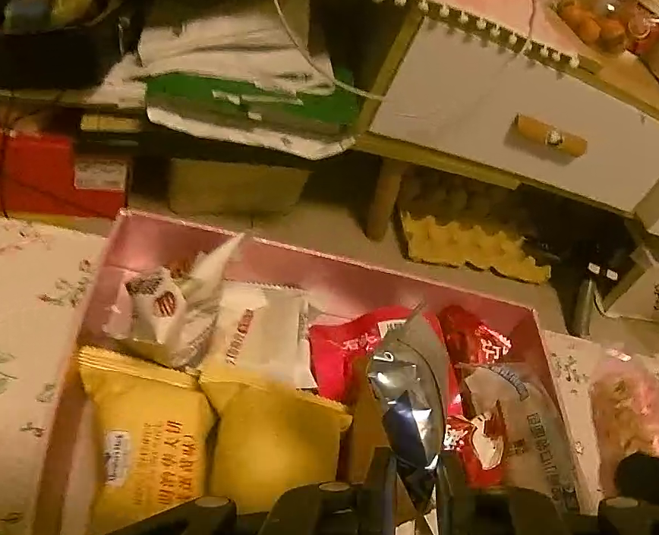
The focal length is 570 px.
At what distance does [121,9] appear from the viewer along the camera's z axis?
0.59 metres

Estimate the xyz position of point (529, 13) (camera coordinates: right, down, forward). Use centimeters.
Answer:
(23.0, -31.8, 61.2)

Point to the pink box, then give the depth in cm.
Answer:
[316, 267], 31.3 cm

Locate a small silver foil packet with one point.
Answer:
(405,404)

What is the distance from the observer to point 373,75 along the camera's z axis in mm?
654

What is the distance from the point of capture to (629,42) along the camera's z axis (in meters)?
0.81

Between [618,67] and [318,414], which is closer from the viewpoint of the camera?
[318,414]

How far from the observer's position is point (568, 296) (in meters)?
0.95

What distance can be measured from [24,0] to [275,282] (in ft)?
1.43

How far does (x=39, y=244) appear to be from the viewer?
0.31 metres

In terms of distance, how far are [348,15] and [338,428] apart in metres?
0.62

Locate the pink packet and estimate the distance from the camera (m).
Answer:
[632,421], 0.363 m

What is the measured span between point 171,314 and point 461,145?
22.75 inches

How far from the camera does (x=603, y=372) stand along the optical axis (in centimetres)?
39.2

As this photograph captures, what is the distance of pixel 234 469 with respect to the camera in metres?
0.20

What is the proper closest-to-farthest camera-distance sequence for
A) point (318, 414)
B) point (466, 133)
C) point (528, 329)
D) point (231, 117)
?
point (318, 414) → point (528, 329) → point (231, 117) → point (466, 133)

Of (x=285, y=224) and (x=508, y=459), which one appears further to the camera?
(x=285, y=224)

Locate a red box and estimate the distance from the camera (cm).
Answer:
(43, 171), 66.6 cm

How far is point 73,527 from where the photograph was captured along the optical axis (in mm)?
205

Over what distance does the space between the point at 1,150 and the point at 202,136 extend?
11.28 inches

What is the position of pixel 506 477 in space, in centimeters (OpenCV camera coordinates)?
(8.2, 9.9, 24.4)
